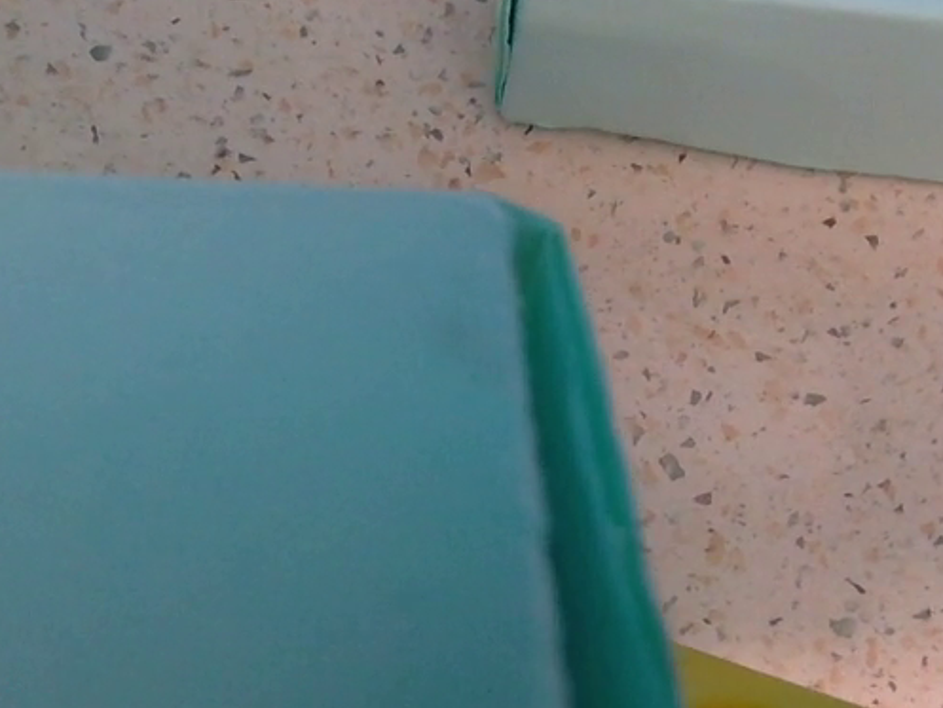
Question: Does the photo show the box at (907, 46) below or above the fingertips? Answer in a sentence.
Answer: The box at (907, 46) appears above the fingertips in the photo.

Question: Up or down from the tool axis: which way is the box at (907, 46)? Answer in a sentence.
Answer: It's up.

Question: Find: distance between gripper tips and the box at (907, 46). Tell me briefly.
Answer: Something like 3.8 inches.

